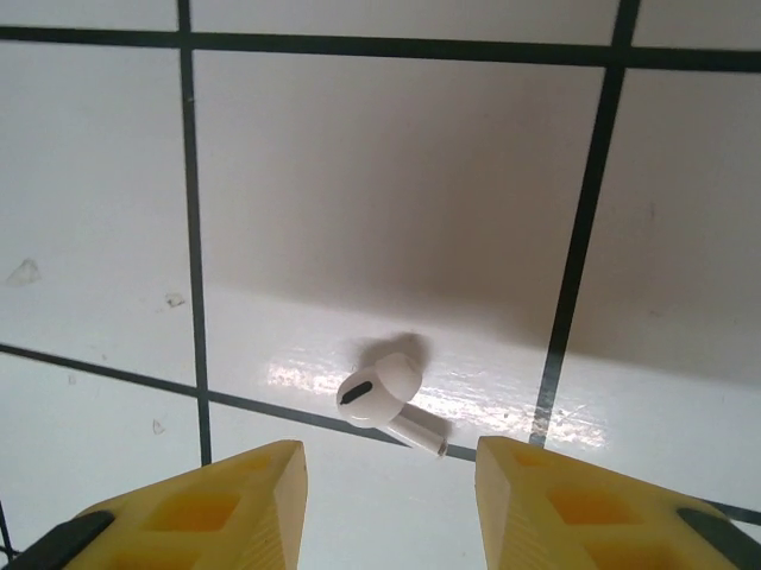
how much distance between gripper fingers and the small white plastic short-stemmed earbud located at (x=373, y=397)
A. 43 mm
B. 28 mm
B.
